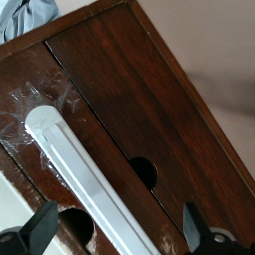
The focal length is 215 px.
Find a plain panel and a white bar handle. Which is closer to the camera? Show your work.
Plain panel: at (155, 100), depth ≈ 24.9 cm
White bar handle: at (75, 162), depth ≈ 18.9 cm
Comparison: 18.9 < 24.9
Closer to the camera: white bar handle
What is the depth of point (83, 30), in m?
0.228
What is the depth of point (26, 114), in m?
0.194
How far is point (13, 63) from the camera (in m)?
0.195
